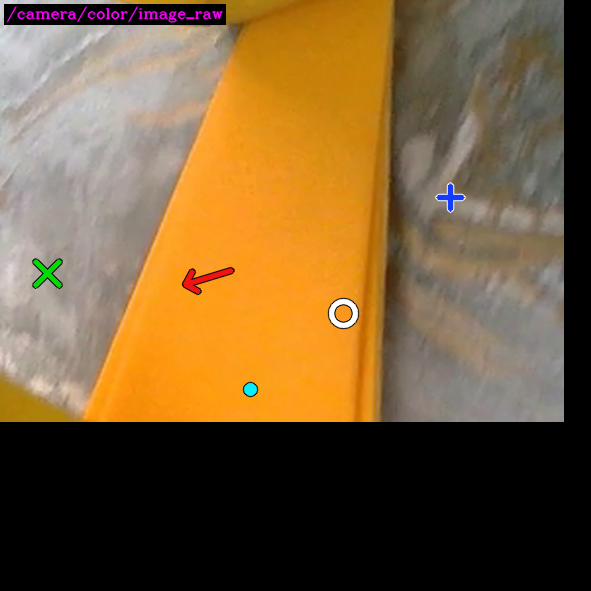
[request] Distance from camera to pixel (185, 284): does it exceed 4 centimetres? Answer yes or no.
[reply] yes
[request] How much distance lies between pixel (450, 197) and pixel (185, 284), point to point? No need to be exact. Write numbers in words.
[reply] three centimetres
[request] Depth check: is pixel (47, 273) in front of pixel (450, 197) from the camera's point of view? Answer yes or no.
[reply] no
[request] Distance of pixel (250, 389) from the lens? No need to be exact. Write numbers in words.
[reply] eight centimetres
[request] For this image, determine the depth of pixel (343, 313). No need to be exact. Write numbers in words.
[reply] seven centimetres
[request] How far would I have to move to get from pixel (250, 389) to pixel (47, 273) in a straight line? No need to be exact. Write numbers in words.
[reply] four centimetres
